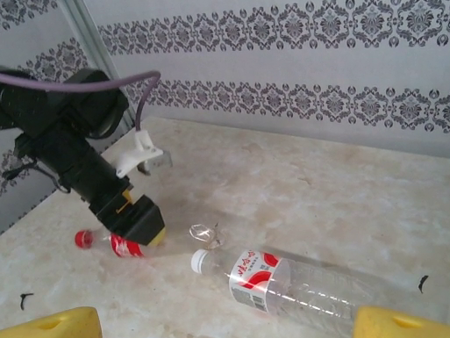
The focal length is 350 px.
Would nudging the camera leftward bring the bottle seen at (318, 297) closer to the middle of the view? -> No
If you push the bottle seen at (318, 297) sideways from its left side, as seen from the camera, does it move toward the gripper or away from the gripper? -> Away from the gripper
